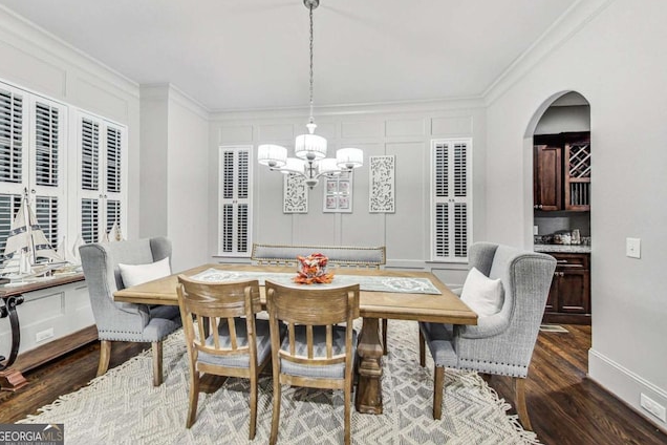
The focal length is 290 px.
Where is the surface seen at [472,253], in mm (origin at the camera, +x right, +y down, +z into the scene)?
(1169, 260, 2412)

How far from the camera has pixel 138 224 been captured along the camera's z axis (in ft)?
12.3

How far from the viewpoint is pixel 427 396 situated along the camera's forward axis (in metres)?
1.99

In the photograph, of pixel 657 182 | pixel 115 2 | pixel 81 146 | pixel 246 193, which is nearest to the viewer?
pixel 657 182

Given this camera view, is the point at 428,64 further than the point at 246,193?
No

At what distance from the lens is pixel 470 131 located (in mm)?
4025

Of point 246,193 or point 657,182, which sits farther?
point 246,193

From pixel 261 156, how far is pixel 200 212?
2694 mm

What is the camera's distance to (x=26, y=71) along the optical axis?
8.27ft

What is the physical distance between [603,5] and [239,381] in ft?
12.5

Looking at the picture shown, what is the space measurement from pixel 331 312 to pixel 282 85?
317 centimetres

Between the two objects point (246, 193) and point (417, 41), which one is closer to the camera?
point (417, 41)

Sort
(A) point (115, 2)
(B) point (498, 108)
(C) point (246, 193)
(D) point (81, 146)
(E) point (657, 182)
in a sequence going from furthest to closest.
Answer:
(C) point (246, 193) > (B) point (498, 108) > (D) point (81, 146) > (A) point (115, 2) > (E) point (657, 182)

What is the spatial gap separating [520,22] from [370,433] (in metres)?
3.34

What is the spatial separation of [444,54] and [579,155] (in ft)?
7.42

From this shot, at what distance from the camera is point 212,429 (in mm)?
1663

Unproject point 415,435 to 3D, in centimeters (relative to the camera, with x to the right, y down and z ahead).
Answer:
(47, 122, 164)

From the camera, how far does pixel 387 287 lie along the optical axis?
82.9 inches

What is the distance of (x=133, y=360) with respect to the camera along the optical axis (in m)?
2.41

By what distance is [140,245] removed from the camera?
2.66m

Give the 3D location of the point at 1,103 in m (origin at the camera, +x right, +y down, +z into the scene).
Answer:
(-2.73, -0.98, 2.34)

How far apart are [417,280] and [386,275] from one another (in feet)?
0.94

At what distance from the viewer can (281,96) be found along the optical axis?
3941mm
